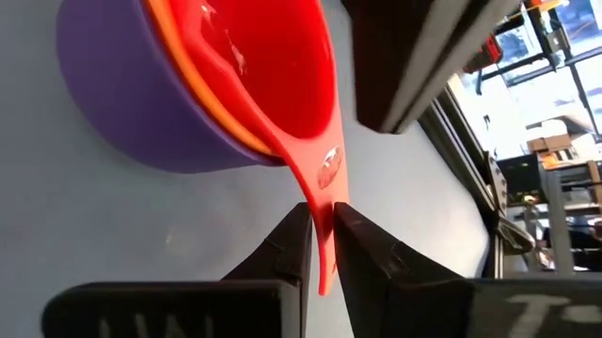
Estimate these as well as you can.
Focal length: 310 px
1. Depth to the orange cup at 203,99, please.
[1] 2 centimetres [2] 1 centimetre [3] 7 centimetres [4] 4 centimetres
3
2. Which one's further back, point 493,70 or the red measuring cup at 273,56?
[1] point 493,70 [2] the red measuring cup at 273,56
1
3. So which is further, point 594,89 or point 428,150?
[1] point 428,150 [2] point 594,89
2
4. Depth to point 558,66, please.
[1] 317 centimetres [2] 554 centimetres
1
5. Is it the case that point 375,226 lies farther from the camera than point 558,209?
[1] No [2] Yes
1
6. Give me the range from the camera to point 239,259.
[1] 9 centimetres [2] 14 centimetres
2
